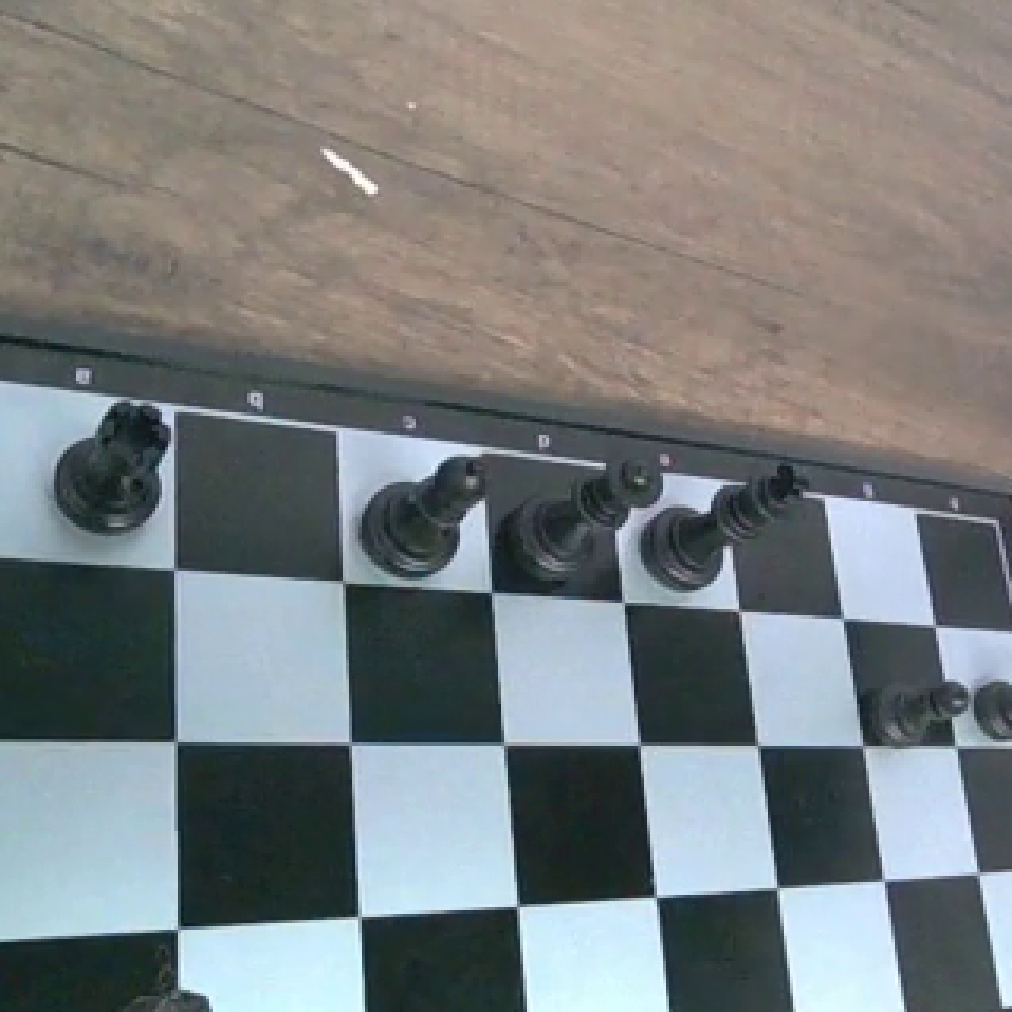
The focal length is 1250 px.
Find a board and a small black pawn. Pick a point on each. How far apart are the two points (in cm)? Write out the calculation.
Board: pixel (613, 975), depth ≈ 24.4 cm
Small black pawn: pixel (407, 531), depth ≈ 23.8 cm
Offset across the image ≈ 9.5 cm
Depth offset = 24.4 - 23.8 = 0.6 cm
Total distance = √(offset across the image² + depth offset²) = √(9.5² + 0.6²) = 9.5 cm
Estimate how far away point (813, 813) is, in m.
0.282
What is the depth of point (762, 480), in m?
0.252
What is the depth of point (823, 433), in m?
0.346
